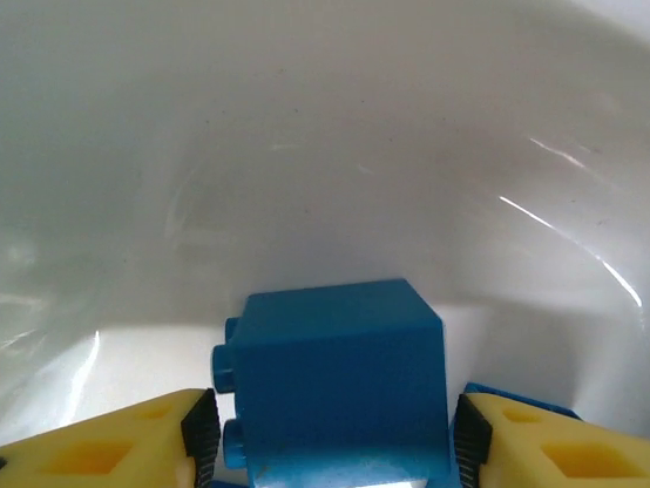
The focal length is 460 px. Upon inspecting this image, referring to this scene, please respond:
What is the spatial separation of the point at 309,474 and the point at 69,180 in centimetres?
8.2

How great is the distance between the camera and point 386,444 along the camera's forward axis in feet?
0.279

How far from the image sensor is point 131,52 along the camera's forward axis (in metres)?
0.102

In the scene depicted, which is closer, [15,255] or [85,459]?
[85,459]

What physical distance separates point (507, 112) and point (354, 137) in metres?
0.038

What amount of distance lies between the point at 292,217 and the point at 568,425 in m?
0.068

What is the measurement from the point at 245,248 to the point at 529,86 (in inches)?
3.02

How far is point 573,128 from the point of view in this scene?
10.9 centimetres

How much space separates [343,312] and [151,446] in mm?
41

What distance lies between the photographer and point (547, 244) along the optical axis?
0.358 feet

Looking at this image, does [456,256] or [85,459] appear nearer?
[85,459]

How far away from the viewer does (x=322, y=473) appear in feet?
0.280

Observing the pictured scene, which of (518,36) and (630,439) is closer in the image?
(630,439)

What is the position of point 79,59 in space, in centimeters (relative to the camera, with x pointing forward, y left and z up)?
(10.2, 5.4, 4.1)

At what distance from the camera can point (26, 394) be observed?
113 mm

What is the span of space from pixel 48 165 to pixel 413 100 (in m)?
0.084

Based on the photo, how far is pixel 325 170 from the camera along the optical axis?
0.103m

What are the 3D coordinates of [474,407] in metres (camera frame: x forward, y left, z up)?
(0.085, -0.028, -0.030)

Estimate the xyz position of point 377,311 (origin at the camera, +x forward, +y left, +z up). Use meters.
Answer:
(0.092, -0.010, -0.013)

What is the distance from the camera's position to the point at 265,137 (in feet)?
0.333

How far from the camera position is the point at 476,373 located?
0.383 ft
